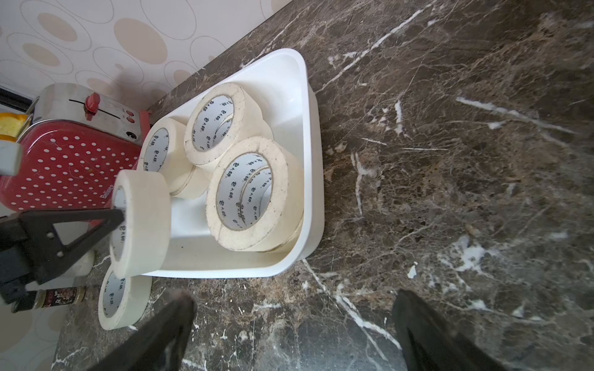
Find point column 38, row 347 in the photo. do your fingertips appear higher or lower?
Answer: Higher.
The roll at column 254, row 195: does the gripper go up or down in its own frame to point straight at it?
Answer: Down.
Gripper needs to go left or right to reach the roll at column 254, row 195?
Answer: Left.
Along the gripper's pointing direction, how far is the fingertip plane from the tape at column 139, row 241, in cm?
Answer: Around 10.3 centimeters.
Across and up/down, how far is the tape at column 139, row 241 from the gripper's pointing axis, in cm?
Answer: Left: 16.3 centimeters and down: 5.7 centimeters.
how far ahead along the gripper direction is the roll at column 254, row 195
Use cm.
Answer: Around 18.4 centimeters.
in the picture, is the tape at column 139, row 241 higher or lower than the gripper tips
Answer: Higher.
